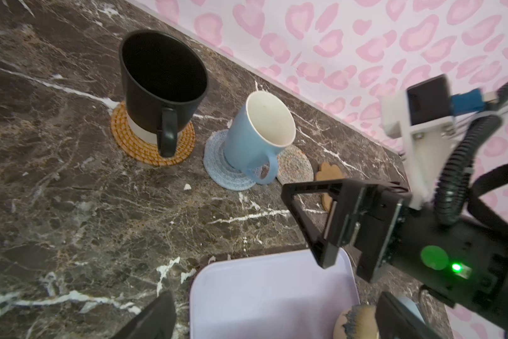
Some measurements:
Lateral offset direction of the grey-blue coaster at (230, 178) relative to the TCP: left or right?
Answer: To grasp the grey-blue coaster at (230, 178), the jaws have to slide left.
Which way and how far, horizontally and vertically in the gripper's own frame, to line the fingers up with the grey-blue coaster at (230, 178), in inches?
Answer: To line the gripper up with the grey-blue coaster at (230, 178) in its own frame, it should move 2.6 in left and 2.4 in down.
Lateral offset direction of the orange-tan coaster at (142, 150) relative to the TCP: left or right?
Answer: To grasp the orange-tan coaster at (142, 150), the jaws have to slide left.
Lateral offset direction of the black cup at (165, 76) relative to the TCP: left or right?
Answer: To grasp the black cup at (165, 76), the jaws have to slide left.
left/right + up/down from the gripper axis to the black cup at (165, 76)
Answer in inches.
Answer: The in-plane displacement from the gripper axis to the black cup at (165, 76) amounts to 5.3 in left and 3.2 in up.
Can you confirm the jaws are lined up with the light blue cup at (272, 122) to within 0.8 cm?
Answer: No
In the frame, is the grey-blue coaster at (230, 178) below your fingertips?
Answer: No.
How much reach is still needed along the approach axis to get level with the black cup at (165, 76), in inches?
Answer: The fingertips would come level with the black cup at (165, 76) after a forward move of 9.5 in.
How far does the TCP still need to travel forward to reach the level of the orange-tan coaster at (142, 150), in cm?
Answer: The forward offset of the orange-tan coaster at (142, 150) from the gripper's fingertips along the approach axis is 21.1 cm.
